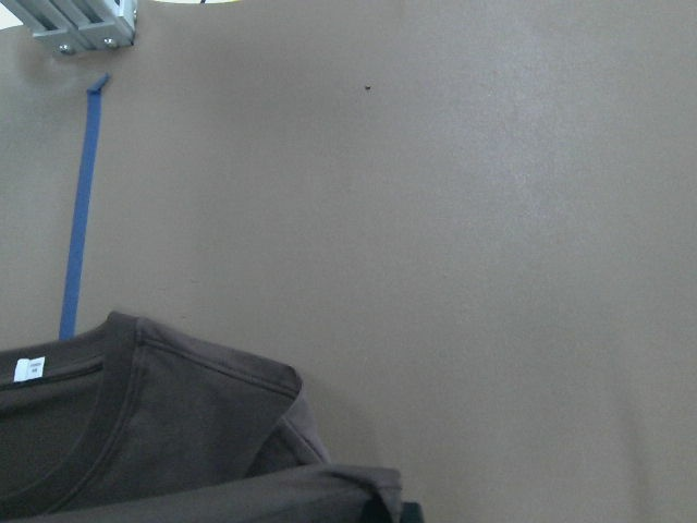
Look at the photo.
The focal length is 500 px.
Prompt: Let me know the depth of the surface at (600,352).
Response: 25.5 cm

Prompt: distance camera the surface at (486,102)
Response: 29.8 cm

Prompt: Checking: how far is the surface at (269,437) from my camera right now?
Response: 26.5 cm

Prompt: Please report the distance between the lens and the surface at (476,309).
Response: 26.9 cm

